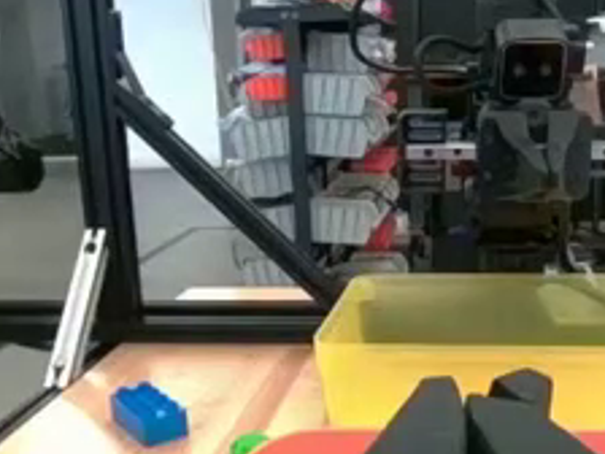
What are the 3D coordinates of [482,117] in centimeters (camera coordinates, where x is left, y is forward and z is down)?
(-11.7, 56.3, -7.0)

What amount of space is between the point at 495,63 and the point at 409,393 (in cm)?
22.8

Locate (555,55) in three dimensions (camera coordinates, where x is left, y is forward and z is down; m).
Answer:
(-0.168, 0.575, -0.114)

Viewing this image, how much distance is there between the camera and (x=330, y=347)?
579 millimetres

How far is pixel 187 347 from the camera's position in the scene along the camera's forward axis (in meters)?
0.794

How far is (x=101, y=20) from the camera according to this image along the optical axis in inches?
30.48

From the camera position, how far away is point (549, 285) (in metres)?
0.699

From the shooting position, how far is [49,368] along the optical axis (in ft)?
2.425

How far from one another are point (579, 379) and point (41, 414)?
38.9cm

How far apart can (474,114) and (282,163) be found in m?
2.512

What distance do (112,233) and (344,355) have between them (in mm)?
317

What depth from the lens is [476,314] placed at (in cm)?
71.0

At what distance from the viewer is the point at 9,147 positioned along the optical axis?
94.1 cm

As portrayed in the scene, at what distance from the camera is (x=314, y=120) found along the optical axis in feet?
9.766

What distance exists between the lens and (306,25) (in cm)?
290.5

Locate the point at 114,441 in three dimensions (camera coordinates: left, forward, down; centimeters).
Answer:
(12.7, 60.0, 14.6)

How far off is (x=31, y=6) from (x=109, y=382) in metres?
4.545
